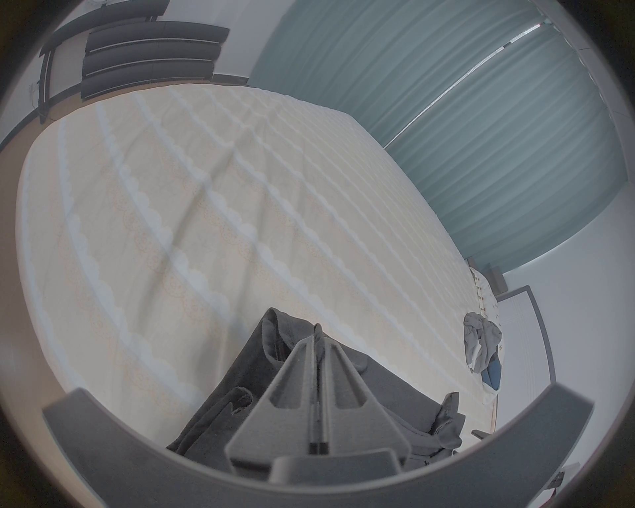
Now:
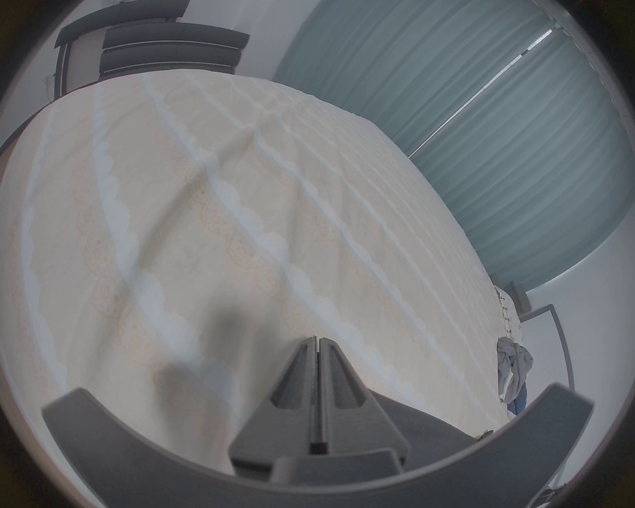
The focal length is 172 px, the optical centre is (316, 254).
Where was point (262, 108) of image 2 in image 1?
[239, 123]
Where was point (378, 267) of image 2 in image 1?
[324, 244]
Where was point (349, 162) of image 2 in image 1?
[311, 164]
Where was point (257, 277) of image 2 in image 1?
[239, 249]
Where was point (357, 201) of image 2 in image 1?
[312, 197]
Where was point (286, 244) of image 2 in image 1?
[256, 230]
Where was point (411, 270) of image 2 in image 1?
[357, 247]
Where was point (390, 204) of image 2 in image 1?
[346, 196]
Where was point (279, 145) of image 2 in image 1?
[252, 157]
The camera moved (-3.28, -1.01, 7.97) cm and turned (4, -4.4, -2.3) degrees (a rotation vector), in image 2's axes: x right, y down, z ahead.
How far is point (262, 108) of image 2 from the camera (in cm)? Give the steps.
Match in image 1: (239, 123)
Lens distortion: too large to triangulate
Depth ≈ 22.0 cm
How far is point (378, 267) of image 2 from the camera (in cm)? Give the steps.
Match in image 1: (324, 244)
Lens distortion: small
With the camera's turn undone = (324, 244) rotated by (-4, 4.4, 2.3) degrees = (337, 257)
Shift in x = 337 - 378 = -41 px
Pixels from centre = 337 - 316 = 21 px
Depth = (focal length × move right - pixels from centre × move ahead) / shift = (172 × (-3.28) - 21 × 7.97) / (-41) = (-564.16 - 167.37) / (-41) = -731.53 / (-41) = 17.8 cm
